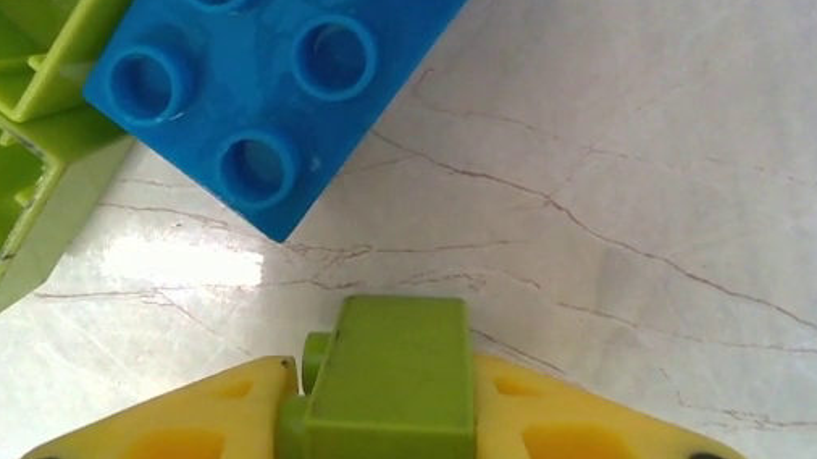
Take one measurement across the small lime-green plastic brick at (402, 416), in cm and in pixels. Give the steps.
True size ~ 2.3 cm
Endpoints: (280, 416), (473, 416)
Size in pixels = 473 - 280 = 193 px
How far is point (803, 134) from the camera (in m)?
0.085
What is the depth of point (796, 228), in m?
0.088
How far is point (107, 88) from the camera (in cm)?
7.4
